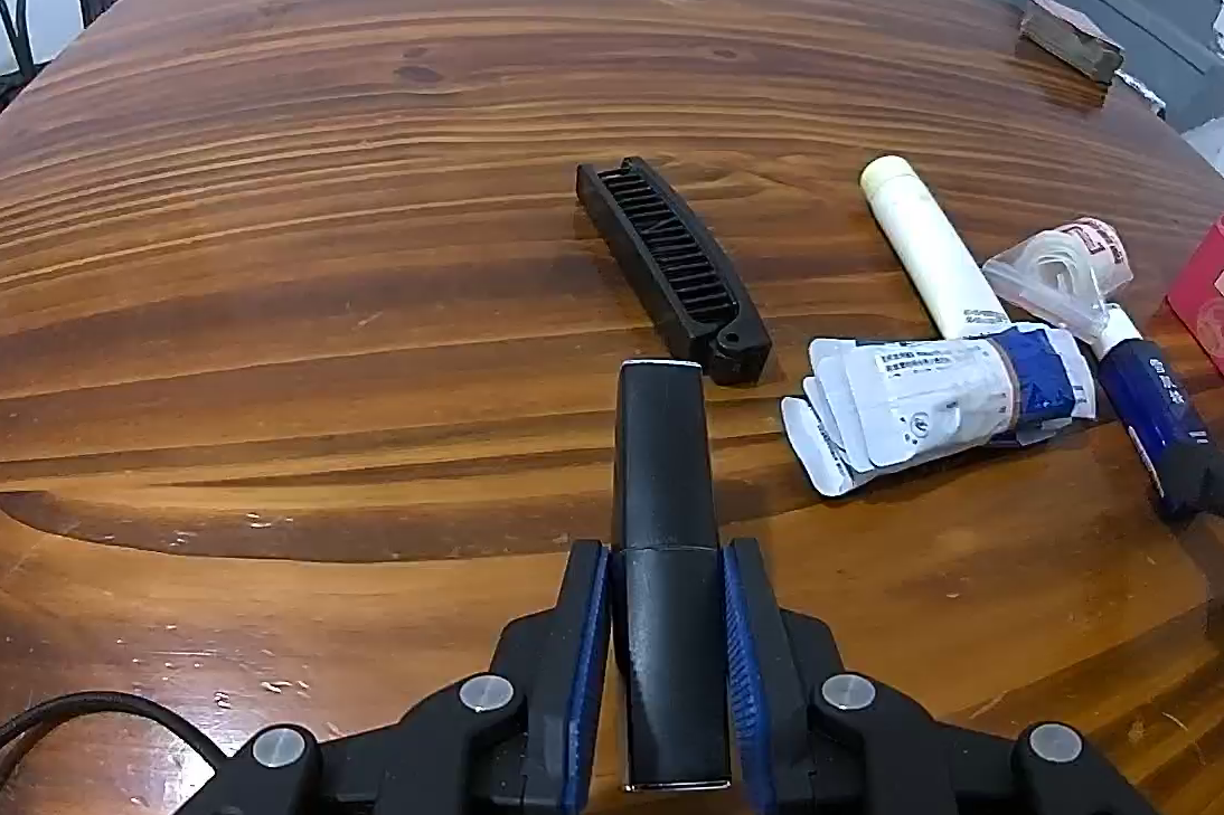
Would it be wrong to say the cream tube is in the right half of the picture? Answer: no
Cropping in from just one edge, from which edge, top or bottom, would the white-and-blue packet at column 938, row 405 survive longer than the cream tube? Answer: top
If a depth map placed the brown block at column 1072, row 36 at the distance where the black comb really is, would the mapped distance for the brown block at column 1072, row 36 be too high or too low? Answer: too low
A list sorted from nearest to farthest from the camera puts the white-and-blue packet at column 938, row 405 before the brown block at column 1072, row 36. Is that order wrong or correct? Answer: correct
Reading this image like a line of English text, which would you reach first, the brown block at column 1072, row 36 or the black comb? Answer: the black comb
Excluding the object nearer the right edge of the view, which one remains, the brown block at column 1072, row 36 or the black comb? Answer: the black comb
